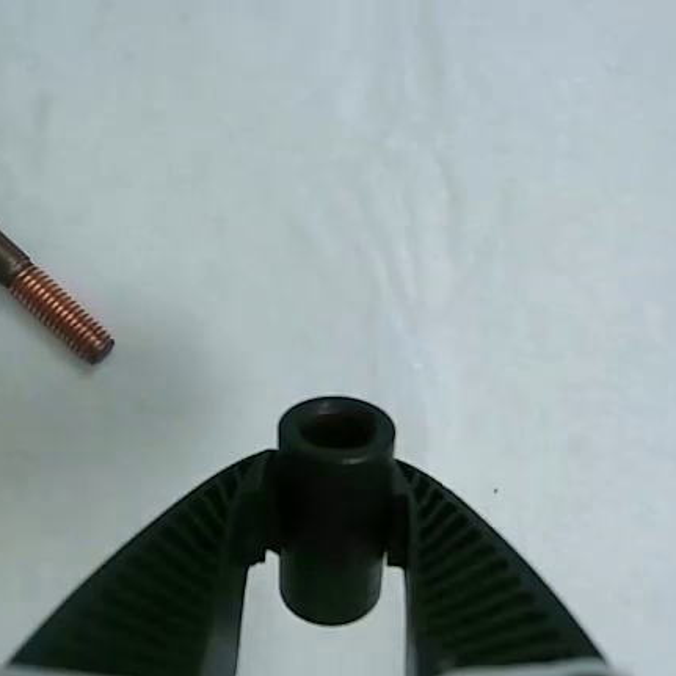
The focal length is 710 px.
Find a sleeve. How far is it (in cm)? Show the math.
Location: (338, 534)
Edges: (339, 397), (339, 625)
Apparent size = 625 - 397 = 228 px
Real size ≈ 4.1 cm
Distance from the camera = focal length · real size / apparent size = 710 · 4.1 / 228 = 12.8 cm
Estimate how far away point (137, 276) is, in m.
0.185
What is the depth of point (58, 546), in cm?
18.1
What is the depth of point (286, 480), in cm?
12.0
